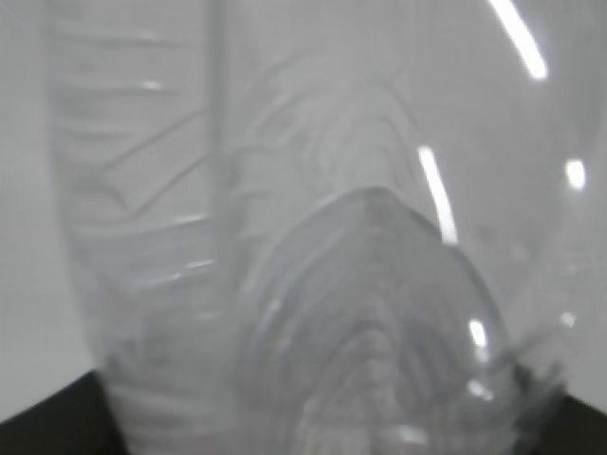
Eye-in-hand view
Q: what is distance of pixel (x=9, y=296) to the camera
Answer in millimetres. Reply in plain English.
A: The camera sees pixel (x=9, y=296) at a depth of 351 millimetres.
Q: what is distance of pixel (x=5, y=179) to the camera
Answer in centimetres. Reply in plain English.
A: Relative to the camera, pixel (x=5, y=179) sits at a depth of 33.4 centimetres.
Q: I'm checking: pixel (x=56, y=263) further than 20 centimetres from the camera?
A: yes
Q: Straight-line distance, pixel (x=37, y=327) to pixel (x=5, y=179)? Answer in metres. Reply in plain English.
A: Pixel (x=5, y=179) lies at a distance from pixel (x=37, y=327) of about 0.126 metres.
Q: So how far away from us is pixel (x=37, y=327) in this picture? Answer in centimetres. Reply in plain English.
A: The camera is separated from pixel (x=37, y=327) by 38.0 centimetres.
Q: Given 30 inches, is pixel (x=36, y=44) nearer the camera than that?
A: yes
